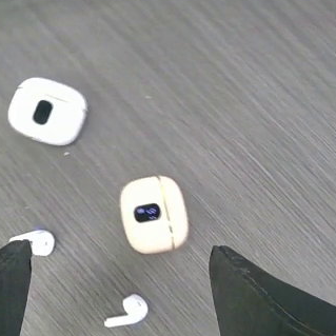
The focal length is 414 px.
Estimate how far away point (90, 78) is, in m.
0.32
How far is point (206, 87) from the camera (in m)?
0.33
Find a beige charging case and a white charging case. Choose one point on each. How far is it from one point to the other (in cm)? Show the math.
Beige charging case: at (154, 214), depth ≈ 27.9 cm
White charging case: at (48, 111), depth ≈ 28.9 cm
Gap across the image ≈ 10.3 cm
Depth gap = 28.9 - 27.9 = 1.0 cm
Distance = √(gap across the image² + depth gap²) = √(10.3² + 1.0²) = 10.3 cm
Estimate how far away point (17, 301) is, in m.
0.13
